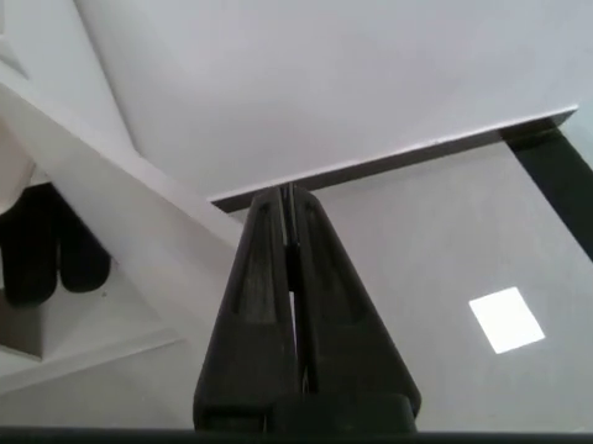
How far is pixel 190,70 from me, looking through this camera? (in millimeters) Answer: 631 millimeters
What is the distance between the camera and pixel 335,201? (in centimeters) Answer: 111.0 centimeters
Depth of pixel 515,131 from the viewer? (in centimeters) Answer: 118.8 centimeters
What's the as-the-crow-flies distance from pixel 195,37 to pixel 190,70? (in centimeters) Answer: 5.7 centimeters
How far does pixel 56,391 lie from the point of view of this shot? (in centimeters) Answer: 89.8 centimeters
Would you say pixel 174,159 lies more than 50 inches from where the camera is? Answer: No
